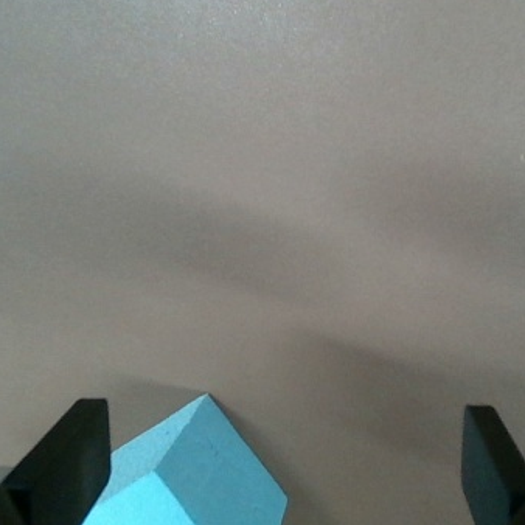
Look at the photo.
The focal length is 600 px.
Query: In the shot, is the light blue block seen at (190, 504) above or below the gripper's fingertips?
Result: Below
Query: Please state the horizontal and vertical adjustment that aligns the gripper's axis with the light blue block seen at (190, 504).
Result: Left 3.8 cm; down 4.8 cm
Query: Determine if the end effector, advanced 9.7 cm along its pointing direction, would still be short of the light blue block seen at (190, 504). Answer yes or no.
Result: No
